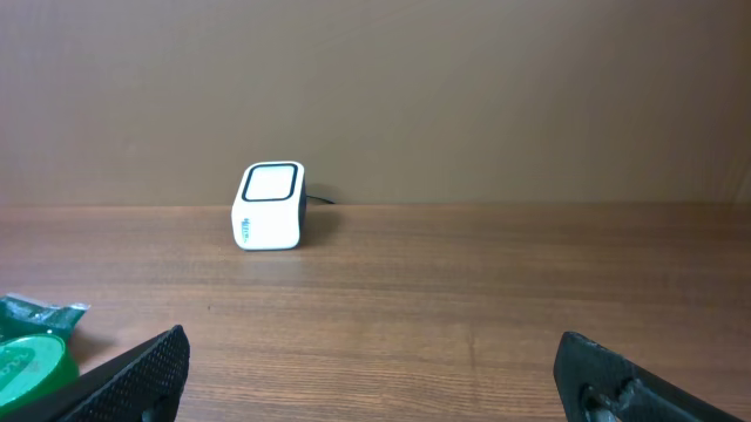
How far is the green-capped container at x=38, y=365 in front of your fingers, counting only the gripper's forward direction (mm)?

approximately 101 mm

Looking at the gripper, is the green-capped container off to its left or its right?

left

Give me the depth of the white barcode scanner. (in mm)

approximately 514 mm

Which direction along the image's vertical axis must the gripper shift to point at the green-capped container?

down

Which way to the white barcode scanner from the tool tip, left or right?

left

